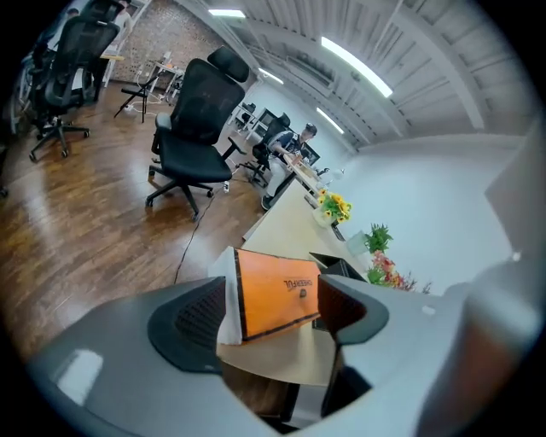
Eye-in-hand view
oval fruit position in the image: can't see any oval fruit
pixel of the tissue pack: column 277, row 286
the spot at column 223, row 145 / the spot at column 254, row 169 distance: 3ft
